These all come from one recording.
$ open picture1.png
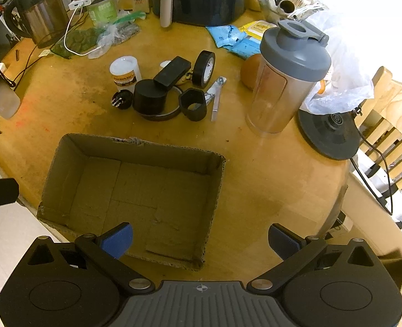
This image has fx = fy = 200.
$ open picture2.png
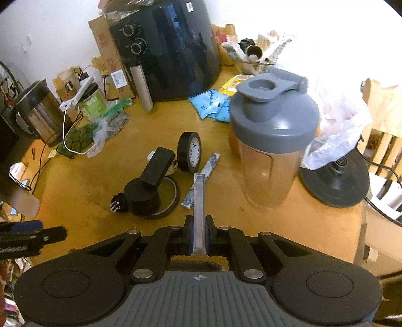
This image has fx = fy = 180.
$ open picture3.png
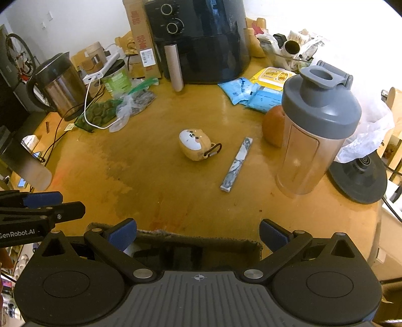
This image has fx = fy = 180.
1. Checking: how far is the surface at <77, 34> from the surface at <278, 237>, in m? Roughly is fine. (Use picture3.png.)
~1.58 m
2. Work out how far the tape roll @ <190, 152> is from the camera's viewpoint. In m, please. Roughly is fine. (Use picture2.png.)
~0.31 m
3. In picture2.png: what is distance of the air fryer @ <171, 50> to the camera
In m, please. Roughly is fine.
~0.38 m
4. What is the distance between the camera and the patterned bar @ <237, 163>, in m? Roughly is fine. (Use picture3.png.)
~0.32 m
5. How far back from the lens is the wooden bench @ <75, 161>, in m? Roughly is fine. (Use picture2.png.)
~0.48 m
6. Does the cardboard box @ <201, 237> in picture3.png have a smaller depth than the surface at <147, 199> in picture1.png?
yes
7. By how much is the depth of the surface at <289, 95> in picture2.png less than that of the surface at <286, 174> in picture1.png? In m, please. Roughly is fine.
0.18 m
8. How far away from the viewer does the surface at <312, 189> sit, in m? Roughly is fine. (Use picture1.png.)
~0.31 m
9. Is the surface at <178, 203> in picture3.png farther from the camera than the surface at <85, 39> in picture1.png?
no
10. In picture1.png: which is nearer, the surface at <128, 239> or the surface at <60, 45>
the surface at <128, 239>
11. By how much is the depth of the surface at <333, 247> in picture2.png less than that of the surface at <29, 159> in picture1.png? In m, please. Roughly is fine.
0.10 m
